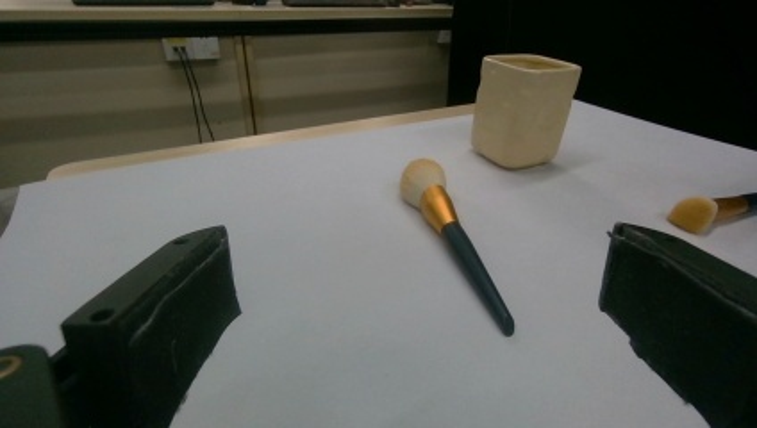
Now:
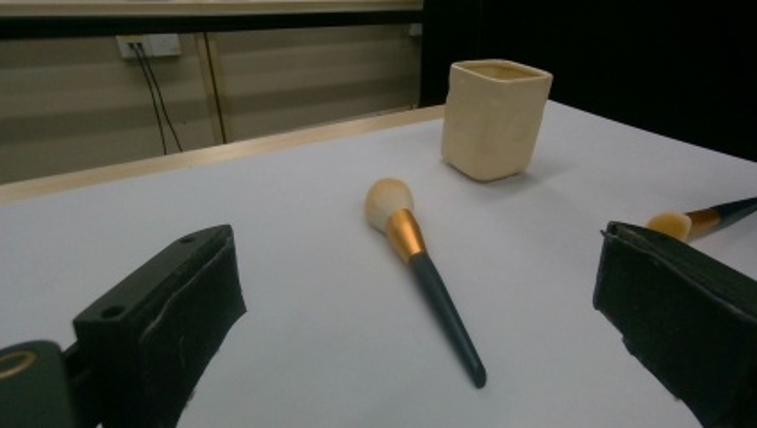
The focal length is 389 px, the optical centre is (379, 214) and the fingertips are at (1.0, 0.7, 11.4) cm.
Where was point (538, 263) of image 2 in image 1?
[564, 239]
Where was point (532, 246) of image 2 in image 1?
[559, 226]
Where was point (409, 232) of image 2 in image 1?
[442, 205]
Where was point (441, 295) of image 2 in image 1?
[473, 258]
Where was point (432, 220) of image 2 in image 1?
[463, 200]
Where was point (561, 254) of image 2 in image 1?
[587, 233]
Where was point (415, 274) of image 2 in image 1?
[447, 241]
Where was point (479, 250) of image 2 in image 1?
[508, 226]
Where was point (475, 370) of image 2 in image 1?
[504, 320]
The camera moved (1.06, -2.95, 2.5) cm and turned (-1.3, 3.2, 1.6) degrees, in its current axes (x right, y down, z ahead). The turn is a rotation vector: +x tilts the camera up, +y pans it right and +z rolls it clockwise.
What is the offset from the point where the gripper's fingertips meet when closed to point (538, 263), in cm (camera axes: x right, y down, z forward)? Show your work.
Match in image 1: (564, 239)
Lens distortion: small
With the camera's turn undone = (564, 239) rotated by (1.3, -3.2, -1.6) degrees = (538, 225)
Shift in y = 225 - 263 = -38 px
Pixels from centre = 225 - 214 = 11 px
Depth = (focal length * move down - pixels from centre * move ahead) / shift = (389 * (-2.95) - 11 * 2.5) / (-38) = (-1147.55 - 27.5) / (-38) = -1175.05 / (-38) = 30.9 cm
Right of the camera = (x - centre x) * depth / focal length = (538 - 379) * 30.9 / 389 = 12.6 cm
Down from the camera = (y - centre y) * depth / focal length = (263 - 214) * 30.9 / 389 = 3.9 cm
Offset = (right, down, depth) - fingertips = (12.6, 3.9, 30.9) - (1.0, 0.7, 11.4) = (11.6, 3.2, 19.5) cm
Between the fingers? no
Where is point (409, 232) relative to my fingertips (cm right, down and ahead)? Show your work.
Match in image 1: (442, 205)
Lens distortion: small
With the camera's turn undone = (442, 205) rotated by (1.3, -3.2, -1.6) degrees = (420, 195)
Shift in y = 195 - 232 = -37 px
Pixels from centre = 195 - 214 = -19 px
Depth = (focal length * move down - pixels from centre * move ahead) / shift = (389 * (-2.95) - (-19) * 2.5) / (-37) = (-1147.55 - (-47.5)) / (-37) = -1100.05 / (-37) = 29.7 cm
Right of the camera = (x - centre x) * depth / focal length = (409 - 379) * 29.7 / 389 = 2.3 cm
Down from the camera = (y - centre y) * depth / focal length = (232 - 214) * 29.7 / 389 = 1.4 cm
Offset = (right, down, depth) - fingertips = (2.3, 1.4, 29.7) - (1.0, 0.7, 11.4) = (1.3, 0.7, 18.3) cm
Between the fingers? no
